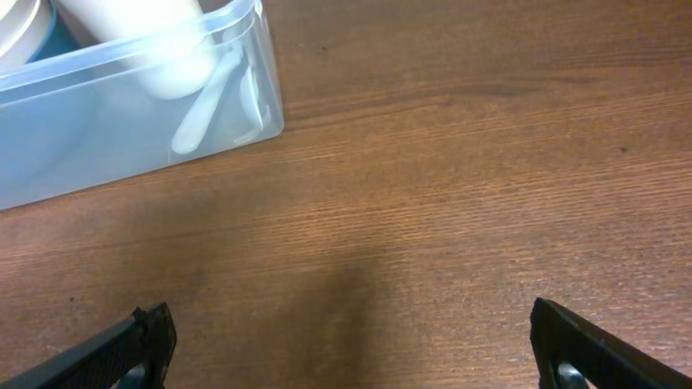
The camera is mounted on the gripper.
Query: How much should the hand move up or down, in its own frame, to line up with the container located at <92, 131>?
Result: up: 2.1 cm
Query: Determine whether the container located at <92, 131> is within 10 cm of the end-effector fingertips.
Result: no
